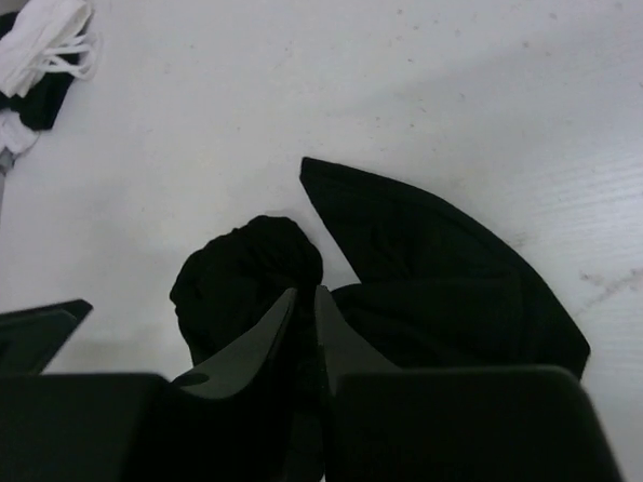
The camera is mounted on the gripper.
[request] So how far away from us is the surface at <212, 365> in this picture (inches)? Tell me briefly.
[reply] Measured from the camera, the surface at <212, 365> is 3.3 inches away.
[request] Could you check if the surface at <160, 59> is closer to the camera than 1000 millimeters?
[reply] Yes.
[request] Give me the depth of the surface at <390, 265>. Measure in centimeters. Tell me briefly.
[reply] The camera is separated from the surface at <390, 265> by 26.7 centimeters.
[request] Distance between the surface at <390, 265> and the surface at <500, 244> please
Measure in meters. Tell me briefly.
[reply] The Euclidean distance from the surface at <390, 265> to the surface at <500, 244> measures 0.067 meters.
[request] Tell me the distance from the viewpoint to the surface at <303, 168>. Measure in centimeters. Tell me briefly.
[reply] In this image, the depth of the surface at <303, 168> is roughly 32.1 centimeters.
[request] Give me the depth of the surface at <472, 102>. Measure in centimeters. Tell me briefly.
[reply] The surface at <472, 102> sits 25.9 centimeters from the camera.
